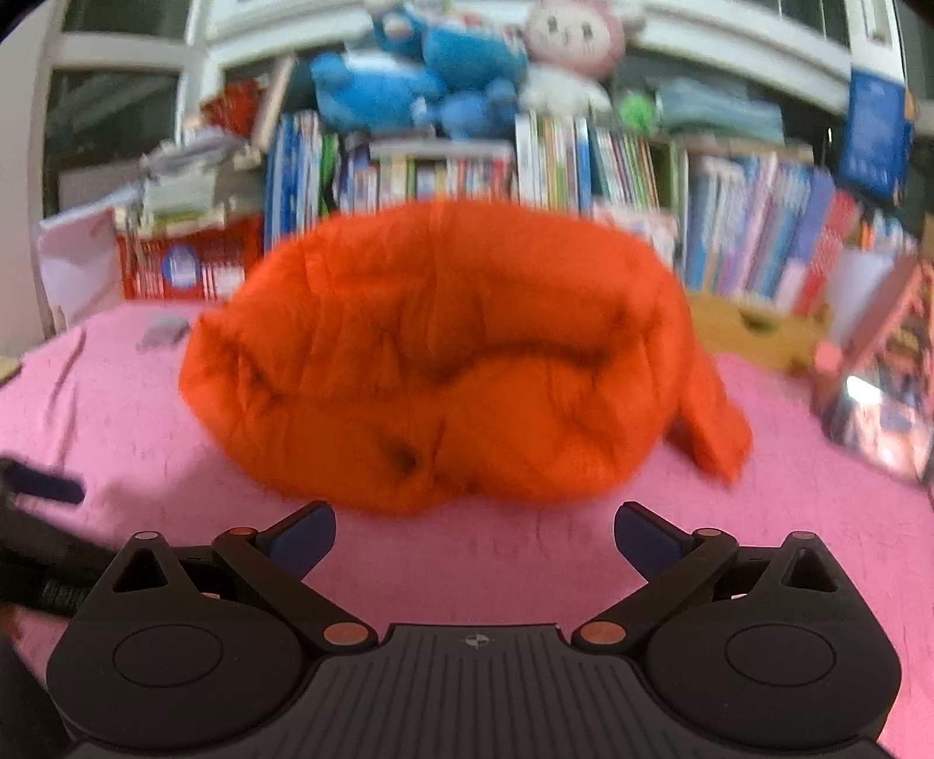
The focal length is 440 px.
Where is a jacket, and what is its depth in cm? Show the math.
Pixel: (443, 362)
Opposite edges: (449, 199), (471, 497)
Size in the image = √((471 - 449)² + (497 - 199)²) = 299 px
True size ≈ 18.8 cm
Depth = focal length · true size / size in the image = 440 · 18.8 / 299 = 27.7 cm
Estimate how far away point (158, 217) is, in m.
0.512
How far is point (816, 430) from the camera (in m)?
0.390
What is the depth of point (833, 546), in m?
0.236
